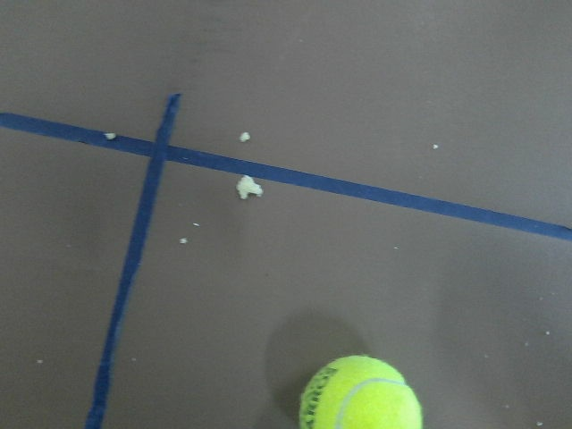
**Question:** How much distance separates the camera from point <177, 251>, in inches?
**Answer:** 10.6 in.

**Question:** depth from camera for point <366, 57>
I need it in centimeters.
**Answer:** The depth is 29.7 cm.

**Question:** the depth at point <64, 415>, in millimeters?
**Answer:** Close to 253 mm.

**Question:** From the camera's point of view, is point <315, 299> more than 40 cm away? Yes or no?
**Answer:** No.

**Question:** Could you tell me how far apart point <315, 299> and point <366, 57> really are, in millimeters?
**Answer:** About 175 mm apart.

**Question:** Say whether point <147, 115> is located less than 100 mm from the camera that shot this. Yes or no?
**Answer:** No.

